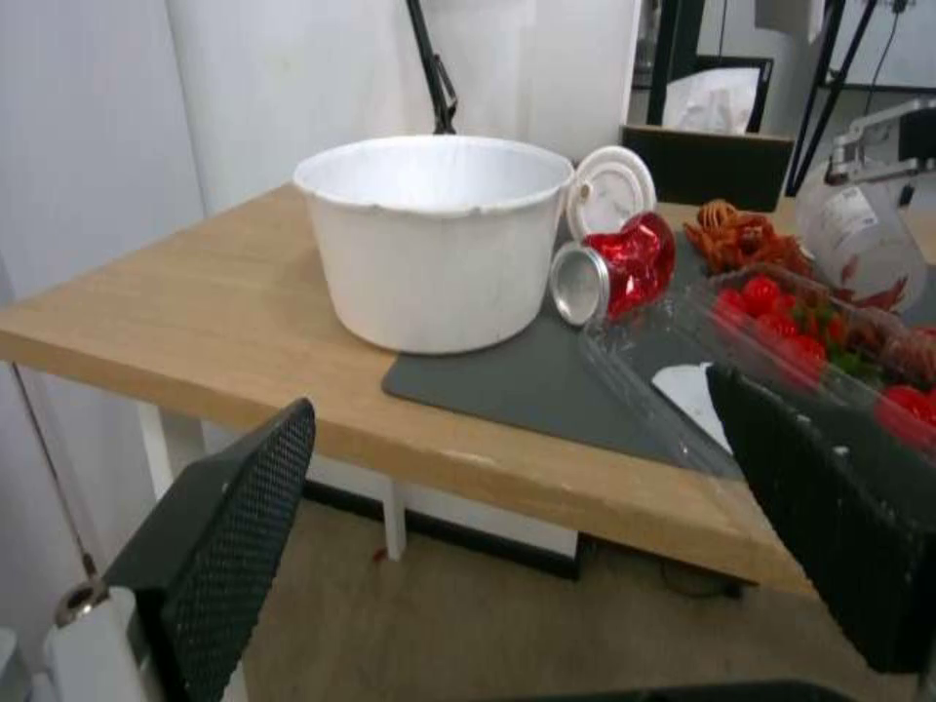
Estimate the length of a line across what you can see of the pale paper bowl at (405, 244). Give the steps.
Real size ≈ 17.8 cm
Edges: (317, 244), (554, 244)
Apparent size = 554 - 317 = 237 px
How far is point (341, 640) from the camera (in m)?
1.073
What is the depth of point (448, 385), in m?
0.331
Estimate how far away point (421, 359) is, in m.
0.357
